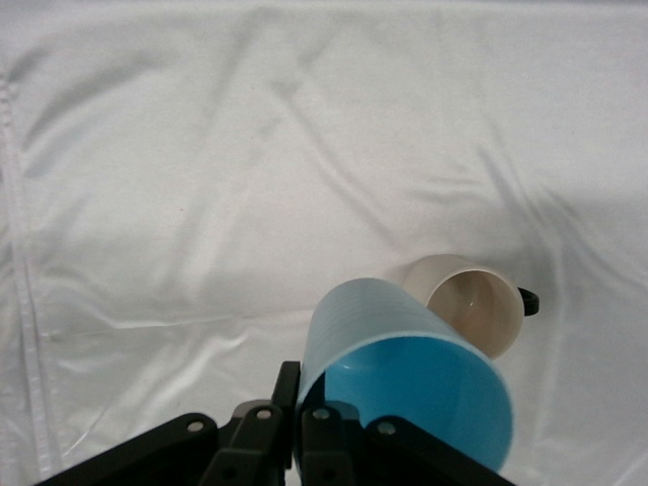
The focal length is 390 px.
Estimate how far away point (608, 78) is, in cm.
40.7
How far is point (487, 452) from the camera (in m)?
0.142
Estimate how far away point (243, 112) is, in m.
0.391
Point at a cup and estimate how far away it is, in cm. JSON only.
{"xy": [471, 296], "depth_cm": 42.5}
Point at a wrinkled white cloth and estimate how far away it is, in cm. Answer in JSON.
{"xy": [215, 162], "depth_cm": 39.6}
